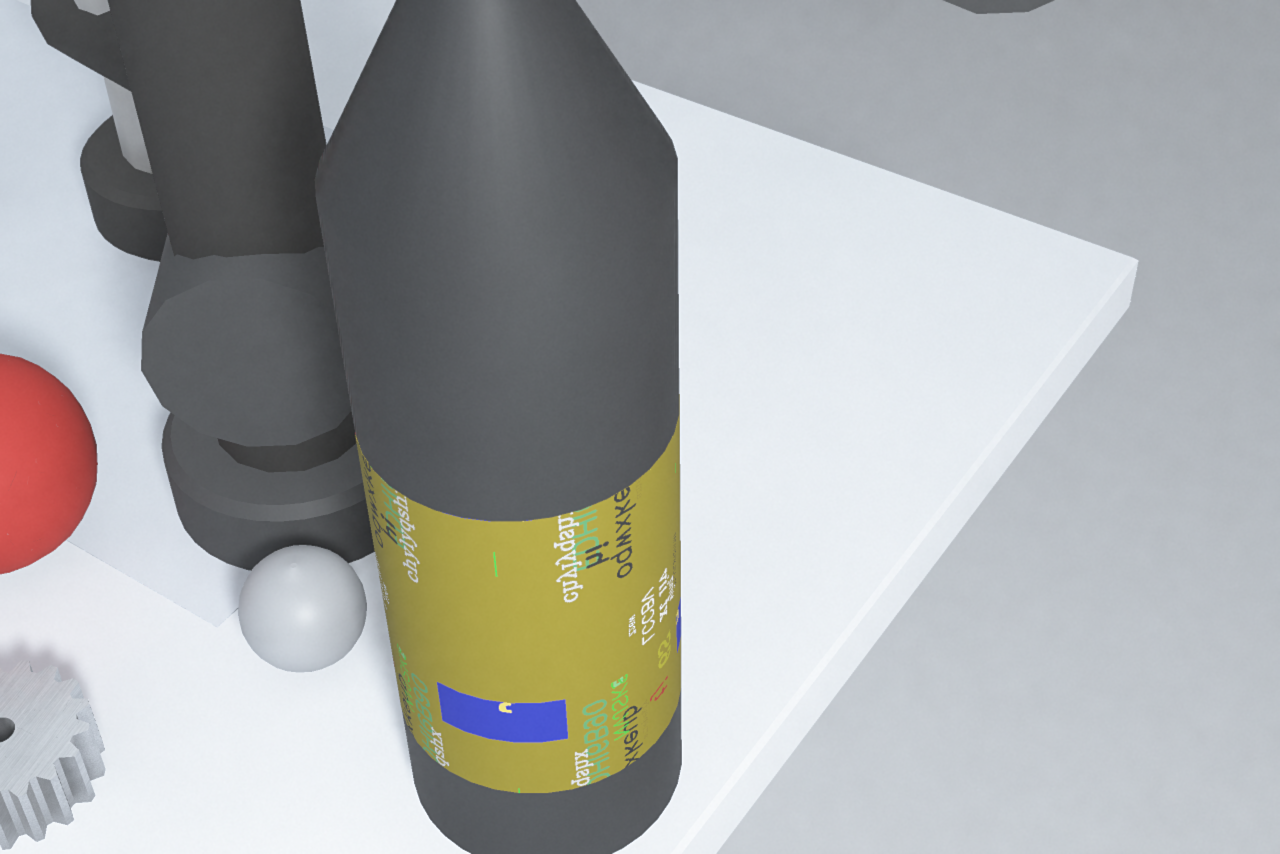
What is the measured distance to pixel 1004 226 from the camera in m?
0.82

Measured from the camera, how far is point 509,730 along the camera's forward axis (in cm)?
53.6

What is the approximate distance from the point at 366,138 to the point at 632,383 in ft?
0.29

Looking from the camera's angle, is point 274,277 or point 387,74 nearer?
point 387,74

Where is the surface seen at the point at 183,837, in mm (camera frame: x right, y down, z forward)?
(-144, 130, 595)

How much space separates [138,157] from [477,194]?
41.9cm

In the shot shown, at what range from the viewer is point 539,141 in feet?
1.37

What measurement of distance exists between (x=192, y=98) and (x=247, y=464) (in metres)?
0.15

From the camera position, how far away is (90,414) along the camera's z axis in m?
0.74

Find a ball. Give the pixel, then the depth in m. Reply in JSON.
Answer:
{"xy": [302, 608], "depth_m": 0.614}

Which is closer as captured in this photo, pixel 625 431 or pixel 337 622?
pixel 625 431

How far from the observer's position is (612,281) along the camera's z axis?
1.435 feet

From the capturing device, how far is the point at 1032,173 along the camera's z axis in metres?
2.06

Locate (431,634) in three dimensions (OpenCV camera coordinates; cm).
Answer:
(-5.7, 5.7, 51.9)

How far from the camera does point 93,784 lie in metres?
0.61

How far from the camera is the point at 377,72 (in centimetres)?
42.7

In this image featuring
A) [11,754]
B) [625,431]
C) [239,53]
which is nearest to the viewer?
[625,431]

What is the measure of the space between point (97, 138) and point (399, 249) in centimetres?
43.9
